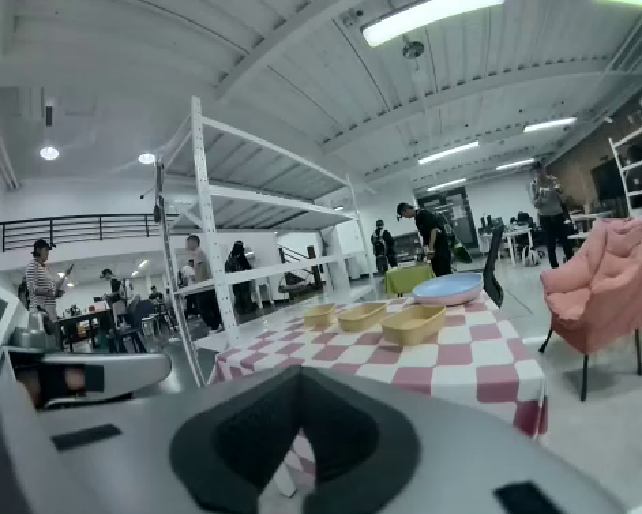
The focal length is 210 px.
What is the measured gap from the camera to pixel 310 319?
74.1 cm

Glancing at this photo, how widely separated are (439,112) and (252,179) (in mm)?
3179

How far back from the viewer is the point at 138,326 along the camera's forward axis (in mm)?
1903

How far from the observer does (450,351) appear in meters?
0.35

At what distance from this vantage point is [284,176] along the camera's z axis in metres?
1.86

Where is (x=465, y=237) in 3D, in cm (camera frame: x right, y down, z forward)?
(361.3, -50.8, 462.8)

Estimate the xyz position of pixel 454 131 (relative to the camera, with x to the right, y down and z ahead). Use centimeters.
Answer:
(258.8, -242.6, 331.7)

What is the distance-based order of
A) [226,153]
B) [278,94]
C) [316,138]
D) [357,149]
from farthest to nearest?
1. [357,149]
2. [316,138]
3. [278,94]
4. [226,153]

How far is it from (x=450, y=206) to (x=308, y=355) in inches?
220.50

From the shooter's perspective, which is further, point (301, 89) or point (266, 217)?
point (301, 89)

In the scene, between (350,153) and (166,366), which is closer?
(166,366)

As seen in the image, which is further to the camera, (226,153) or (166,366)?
(226,153)

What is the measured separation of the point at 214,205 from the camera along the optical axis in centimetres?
106.8

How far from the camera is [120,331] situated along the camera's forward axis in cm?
165.9

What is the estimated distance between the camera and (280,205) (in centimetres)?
126.9

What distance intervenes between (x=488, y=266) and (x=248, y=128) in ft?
8.23

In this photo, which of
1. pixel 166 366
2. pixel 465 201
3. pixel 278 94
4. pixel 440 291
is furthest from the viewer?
pixel 465 201

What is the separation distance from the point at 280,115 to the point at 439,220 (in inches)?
99.22

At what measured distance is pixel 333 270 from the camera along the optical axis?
274.9 cm

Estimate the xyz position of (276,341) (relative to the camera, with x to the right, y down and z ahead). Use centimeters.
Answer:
(-15.1, 28.8, 65.5)

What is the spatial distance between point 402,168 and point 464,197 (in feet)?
5.70

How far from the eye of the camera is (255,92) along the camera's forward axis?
5.995 ft

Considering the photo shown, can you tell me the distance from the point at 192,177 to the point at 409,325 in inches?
66.55
